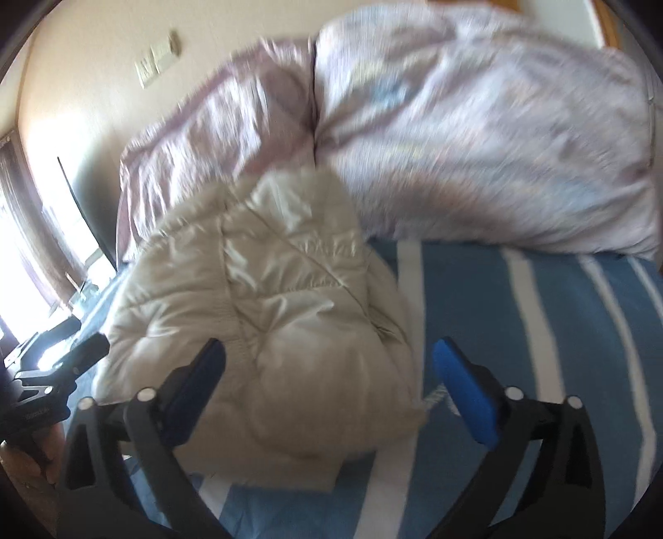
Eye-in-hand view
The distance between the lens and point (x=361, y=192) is 29.9cm.
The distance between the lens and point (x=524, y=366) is 15.8cm.
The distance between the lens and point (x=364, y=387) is 10.6cm.
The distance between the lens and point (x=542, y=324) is 17.8cm.
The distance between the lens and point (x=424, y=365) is 19.2cm.
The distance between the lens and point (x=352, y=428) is 10.1cm.
